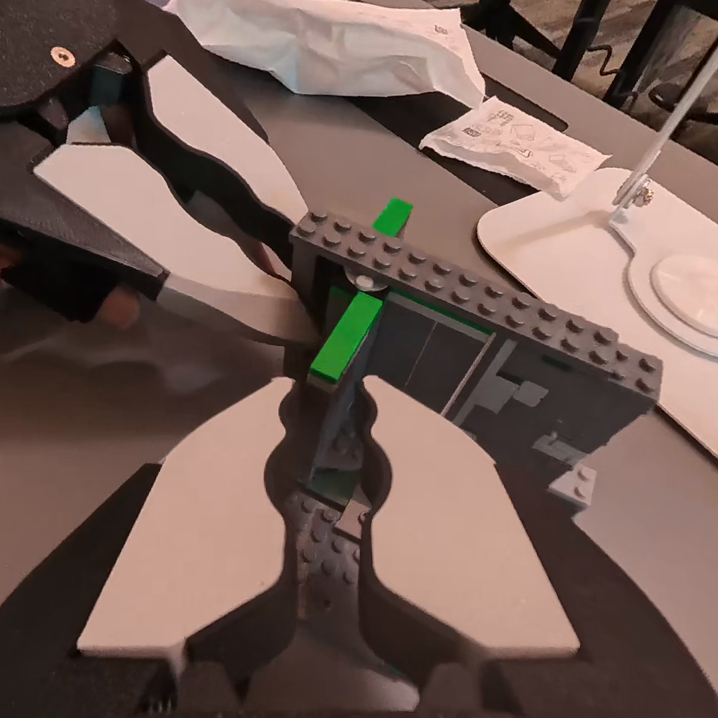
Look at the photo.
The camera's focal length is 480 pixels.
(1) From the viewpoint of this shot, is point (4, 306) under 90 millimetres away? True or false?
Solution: false
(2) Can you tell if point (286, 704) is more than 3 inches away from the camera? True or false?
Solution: true
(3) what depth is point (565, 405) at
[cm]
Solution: That's 14.7 centimetres.
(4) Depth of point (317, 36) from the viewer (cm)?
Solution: Somewhere near 32.2 centimetres.
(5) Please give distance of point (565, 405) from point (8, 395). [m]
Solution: I get 0.200 metres.
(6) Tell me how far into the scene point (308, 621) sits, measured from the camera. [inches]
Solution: It's roughly 5.8 inches from the lens.
